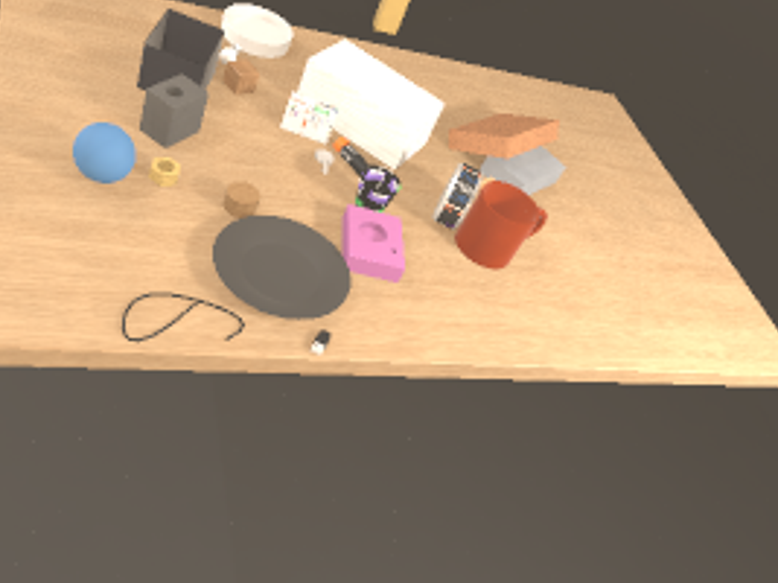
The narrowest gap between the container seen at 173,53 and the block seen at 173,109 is 25 millimeters.
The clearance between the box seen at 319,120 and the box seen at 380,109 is 15 millimeters.
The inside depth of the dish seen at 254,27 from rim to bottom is 18 millimeters.
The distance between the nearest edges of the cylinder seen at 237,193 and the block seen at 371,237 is 110 millimeters.
